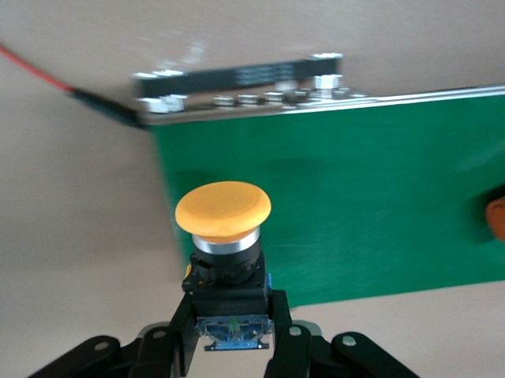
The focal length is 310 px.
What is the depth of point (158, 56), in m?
0.215
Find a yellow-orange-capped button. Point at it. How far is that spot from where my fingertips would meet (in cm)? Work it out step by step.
Where the fingertips would meet: pixel (235, 307), depth: about 16.4 cm
Yellow-orange-capped button: pixel (222, 212), depth: about 12.3 cm
Forward = object depth - fingertip depth = 12.3 - 16.4 = -4.1 cm
Right of the fingertips: about -0.3 cm
Down from the fingertips: about -5.4 cm
Straight-line distance = sqrt(forward^2 + right^2 + down^2) = sqrt((-4.1)^2 + (-0.3)^2 + (-5.4)^2) = 6.8 cm
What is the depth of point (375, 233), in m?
0.210
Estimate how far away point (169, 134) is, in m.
0.172
